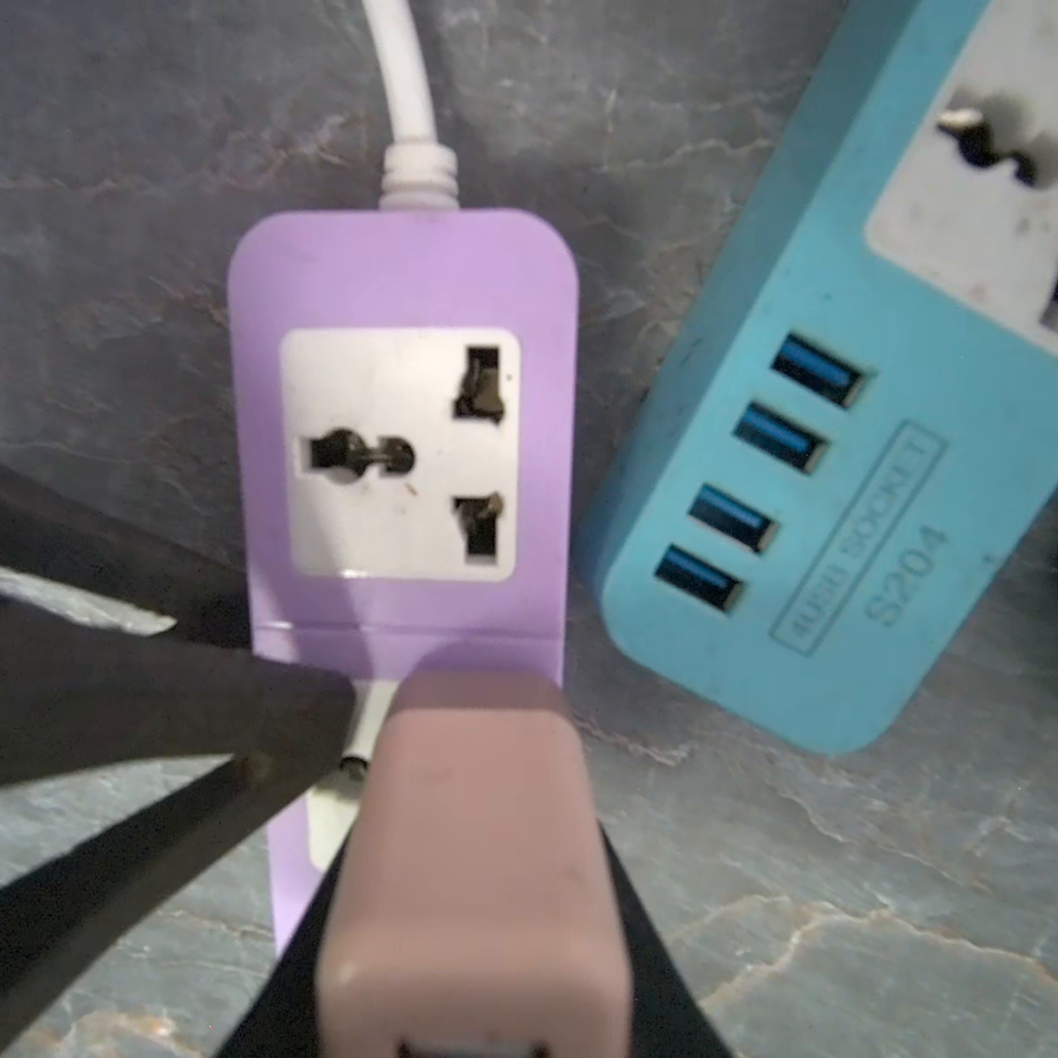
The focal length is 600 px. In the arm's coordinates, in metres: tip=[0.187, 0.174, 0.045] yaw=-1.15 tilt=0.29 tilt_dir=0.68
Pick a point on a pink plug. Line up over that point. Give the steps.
Pink plug: at (465, 825)
Spot straight below the gripper: (472, 729)
Offset right in the image ≈ 0.003 m
Offset up in the image ≈ 0.026 m (measured parallel to the ground, though from here the point appears below the landing spot)
Image right, in the arm's axes = (cos(yaw), sin(yaw)) = (cos(-1.15), sin(-1.15)) = (0.408, -0.913)
Image up, in the arm's axes = (-sin(yaw), cos(yaw)) = (0.913, 0.408)
Move = offset right * image right + offset up * image up = 0.003 * (0.408, -0.913) + 0.026 * (0.913, 0.408) = (0.025, 0.008) m
Target = tip + move = (0.187, 0.174) + (0.025, 0.008) = (0.212, 0.182) m
Length of the move = sqrt(0.025^2 + 0.008^2) = 0.026 m
Lined up to begin with (within 0.02 m)? 0.026 >= 0.02, so no
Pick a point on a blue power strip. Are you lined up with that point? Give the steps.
Blue power strip: at (896, 459)
Spot straight below the gripper: (472, 729)
Offset right in the image ≈ 0.060 m
Offset up in the image ≈ 0.059 m
Image right, in the arm's axes = (cos(yaw), sin(yaw)) = (cos(-1.15), sin(-1.15)) = (0.408, -0.913)
Image up, in the arm's axes = (-sin(yaw), cos(yaw)) = (0.913, 0.408)
Move = offset right * image right + offset up * image up = 0.060 * (0.408, -0.913) + 0.059 * (0.913, 0.408) = (0.078, -0.031) m
Target = tip + move = (0.187, 0.174) + (0.078, -0.031) = (0.265, 0.143) m
Length of the move = sqrt(0.078^2 + (-0.031)^2) = 0.084 m
Lined up (within 0.02 m)? 0.084 >= 0.02, so no
